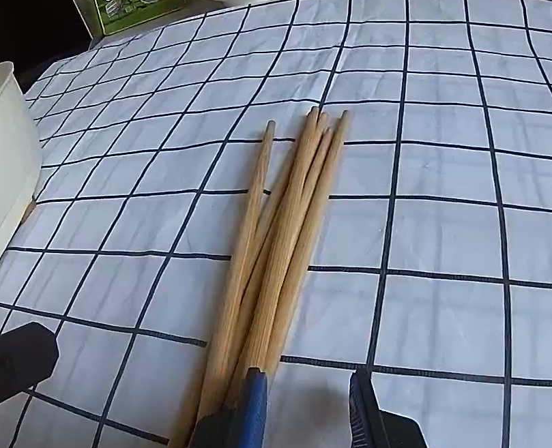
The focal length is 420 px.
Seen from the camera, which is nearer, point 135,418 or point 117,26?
point 135,418

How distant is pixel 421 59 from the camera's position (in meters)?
0.255

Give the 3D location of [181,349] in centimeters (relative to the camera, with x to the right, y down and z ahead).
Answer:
(-3.6, 4.6, 15.0)

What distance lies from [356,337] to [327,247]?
4.2 cm

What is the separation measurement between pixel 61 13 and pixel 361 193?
0.506 m

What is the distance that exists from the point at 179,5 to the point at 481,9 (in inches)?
14.59

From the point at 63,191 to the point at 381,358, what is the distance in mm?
226

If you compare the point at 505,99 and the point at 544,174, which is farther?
the point at 505,99

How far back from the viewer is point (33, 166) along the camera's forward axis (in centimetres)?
25.2

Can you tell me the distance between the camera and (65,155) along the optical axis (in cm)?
28.9

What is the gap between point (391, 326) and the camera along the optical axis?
0.449ft

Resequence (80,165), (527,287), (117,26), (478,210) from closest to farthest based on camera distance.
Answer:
(527,287)
(478,210)
(80,165)
(117,26)

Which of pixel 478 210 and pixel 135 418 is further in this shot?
pixel 478 210

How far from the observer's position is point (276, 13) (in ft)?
1.104

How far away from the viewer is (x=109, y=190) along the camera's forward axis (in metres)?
0.235

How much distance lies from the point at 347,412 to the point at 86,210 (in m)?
0.186

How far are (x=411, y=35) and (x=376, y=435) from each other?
284 mm

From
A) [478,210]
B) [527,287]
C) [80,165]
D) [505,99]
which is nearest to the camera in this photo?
[527,287]

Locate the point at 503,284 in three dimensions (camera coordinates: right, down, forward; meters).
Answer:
(0.083, 0.020, 0.136)

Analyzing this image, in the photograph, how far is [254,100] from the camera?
0.851ft

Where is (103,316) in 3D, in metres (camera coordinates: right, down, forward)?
(-0.077, 0.039, 0.171)

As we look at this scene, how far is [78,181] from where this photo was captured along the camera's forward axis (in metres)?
0.254

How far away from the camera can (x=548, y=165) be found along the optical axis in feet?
0.554
